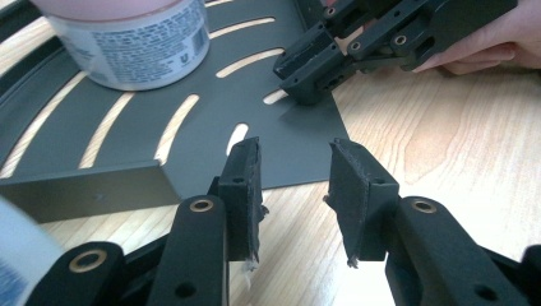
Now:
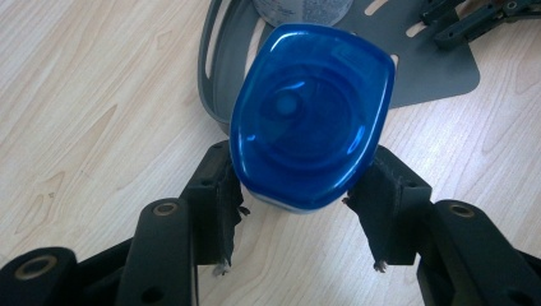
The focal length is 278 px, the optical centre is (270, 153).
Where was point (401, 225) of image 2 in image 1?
on the gripper
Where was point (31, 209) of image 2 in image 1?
out of view
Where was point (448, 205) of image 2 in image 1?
on the gripper
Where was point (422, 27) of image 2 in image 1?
[287, 93]
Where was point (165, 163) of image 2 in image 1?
out of view
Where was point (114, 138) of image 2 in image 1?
out of view
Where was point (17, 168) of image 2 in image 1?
out of view
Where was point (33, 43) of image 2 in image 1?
out of view
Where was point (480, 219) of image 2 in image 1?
on the gripper
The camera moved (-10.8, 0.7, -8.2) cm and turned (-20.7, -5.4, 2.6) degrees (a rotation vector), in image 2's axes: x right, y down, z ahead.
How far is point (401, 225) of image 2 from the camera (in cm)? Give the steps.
Same point in image 1: it moves with the camera, so can't triangulate
Estimated depth ≈ 7.6 cm
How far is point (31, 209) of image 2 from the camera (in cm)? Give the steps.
Same point in image 1: out of view, so can't triangulate
Estimated depth ≈ 23.2 cm
